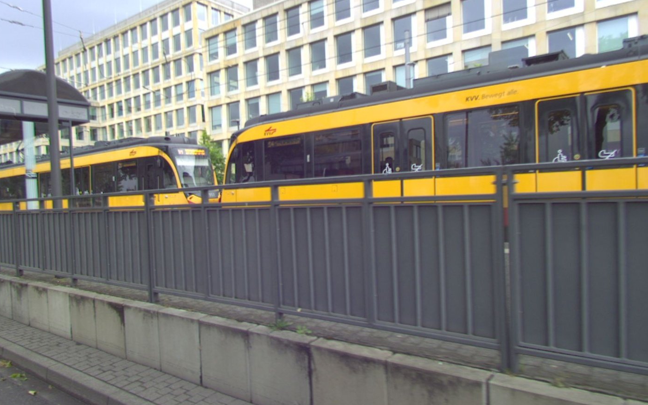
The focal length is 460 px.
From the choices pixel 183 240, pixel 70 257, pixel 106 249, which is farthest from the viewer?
pixel 70 257

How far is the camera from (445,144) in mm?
10475

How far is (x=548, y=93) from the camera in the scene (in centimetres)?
937

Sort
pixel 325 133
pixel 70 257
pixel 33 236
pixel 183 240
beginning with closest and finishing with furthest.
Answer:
1. pixel 183 240
2. pixel 70 257
3. pixel 33 236
4. pixel 325 133

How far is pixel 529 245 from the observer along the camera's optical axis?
220cm

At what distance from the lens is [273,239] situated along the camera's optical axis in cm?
304

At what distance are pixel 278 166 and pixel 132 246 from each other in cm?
1009

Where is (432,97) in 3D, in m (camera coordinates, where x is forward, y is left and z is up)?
(10.60, -2.36, 2.26)

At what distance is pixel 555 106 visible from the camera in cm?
925

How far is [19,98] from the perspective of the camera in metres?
6.64

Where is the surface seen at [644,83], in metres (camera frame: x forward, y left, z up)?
(8.57, -5.39, 1.96)

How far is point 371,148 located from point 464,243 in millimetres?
9153

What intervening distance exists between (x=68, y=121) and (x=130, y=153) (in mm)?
10134

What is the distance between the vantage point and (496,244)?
7.56ft

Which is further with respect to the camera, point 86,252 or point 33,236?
point 33,236

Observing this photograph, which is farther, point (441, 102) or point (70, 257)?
point (441, 102)

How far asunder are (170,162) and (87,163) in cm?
544

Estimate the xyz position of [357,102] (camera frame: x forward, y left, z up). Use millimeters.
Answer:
(11831, -828, 2444)

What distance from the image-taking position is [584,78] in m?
9.02

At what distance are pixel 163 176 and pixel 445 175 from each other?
33.7ft

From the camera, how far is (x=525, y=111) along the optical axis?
957 centimetres

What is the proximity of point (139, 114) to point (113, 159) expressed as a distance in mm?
62913

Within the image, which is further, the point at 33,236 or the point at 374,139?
the point at 374,139
